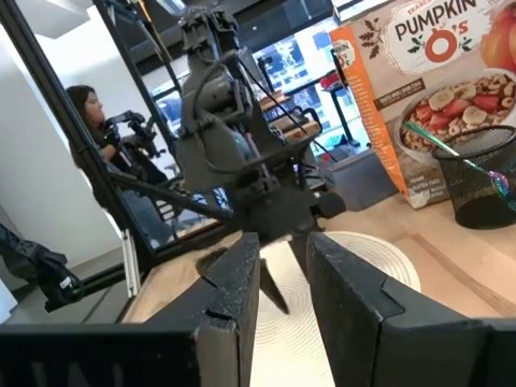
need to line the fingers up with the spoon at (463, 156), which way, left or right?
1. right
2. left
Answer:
1. right
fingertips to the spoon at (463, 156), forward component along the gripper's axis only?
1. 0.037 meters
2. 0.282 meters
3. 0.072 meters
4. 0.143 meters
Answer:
2. 0.282 meters
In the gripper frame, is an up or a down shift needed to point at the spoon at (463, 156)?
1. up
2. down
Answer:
2. down
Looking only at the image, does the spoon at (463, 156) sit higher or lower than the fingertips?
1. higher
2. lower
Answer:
1. higher
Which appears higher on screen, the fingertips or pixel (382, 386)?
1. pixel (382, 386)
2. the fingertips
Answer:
2. the fingertips
